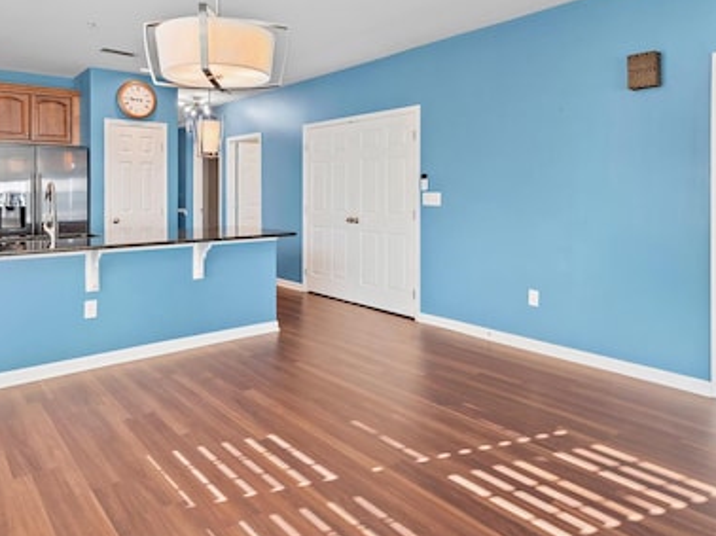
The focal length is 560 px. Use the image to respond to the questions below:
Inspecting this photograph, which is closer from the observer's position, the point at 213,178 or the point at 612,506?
the point at 612,506

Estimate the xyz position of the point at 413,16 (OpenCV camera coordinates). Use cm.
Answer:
(43, -193, 405)

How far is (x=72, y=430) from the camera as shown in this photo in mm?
2963

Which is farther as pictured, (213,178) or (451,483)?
(213,178)

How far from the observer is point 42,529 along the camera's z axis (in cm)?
215

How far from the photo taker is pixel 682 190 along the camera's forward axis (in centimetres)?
342

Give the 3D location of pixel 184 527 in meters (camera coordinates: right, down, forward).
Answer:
(-0.64, 0.93, 2.18)

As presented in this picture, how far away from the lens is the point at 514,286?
4.44 m

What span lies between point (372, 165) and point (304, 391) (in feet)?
9.12

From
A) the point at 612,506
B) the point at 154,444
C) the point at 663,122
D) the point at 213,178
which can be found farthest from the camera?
the point at 213,178

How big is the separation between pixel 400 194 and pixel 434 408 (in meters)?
2.55

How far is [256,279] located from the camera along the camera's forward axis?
15.5ft

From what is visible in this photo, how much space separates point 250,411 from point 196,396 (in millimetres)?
423

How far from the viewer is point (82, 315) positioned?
12.7 ft

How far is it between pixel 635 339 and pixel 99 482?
3.21 meters

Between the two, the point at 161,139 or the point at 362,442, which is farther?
the point at 161,139

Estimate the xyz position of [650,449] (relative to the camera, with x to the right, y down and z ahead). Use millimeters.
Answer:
(1380, 836, 2811)

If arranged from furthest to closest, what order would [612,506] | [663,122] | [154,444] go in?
1. [663,122]
2. [154,444]
3. [612,506]

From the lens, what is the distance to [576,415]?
3.21m

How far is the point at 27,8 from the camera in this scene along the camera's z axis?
12.4 ft

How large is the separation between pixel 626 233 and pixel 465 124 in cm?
160

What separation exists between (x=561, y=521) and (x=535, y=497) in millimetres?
173

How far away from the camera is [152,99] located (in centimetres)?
620
